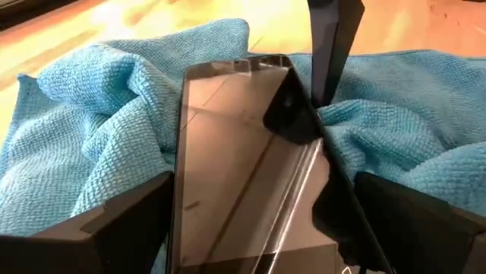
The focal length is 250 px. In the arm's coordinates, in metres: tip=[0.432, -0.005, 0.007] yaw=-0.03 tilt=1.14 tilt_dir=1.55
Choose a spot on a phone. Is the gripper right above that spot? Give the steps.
Phone: pixel (243, 159)
Spot straight below the gripper: (267, 182)
Offset right in the picture ~ -0.011 m
Offset up in the picture ~ 0.006 m
Picture right, in the arm's axes = (cos(yaw), sin(yaw)) = (cos(-0.03), sin(-0.03)) = (1.000, -0.030)
Picture up, in the arm's axes = (-sin(yaw), cos(yaw)) = (0.030, 1.000)
Move = offset right * picture right + offset up * picture up = -0.011 * (1.000, -0.030) + 0.006 * (0.030, 1.000) = (-0.011, 0.006) m
New position = tip + move = (0.432, -0.005) + (-0.011, 0.006) = (0.421, 0.001) m
Length of the move = sqrt((-0.011)**2 + 0.006**2) = 0.013 m
Lined up (within 0.02 m)? 0.013 < 0.02, so yes
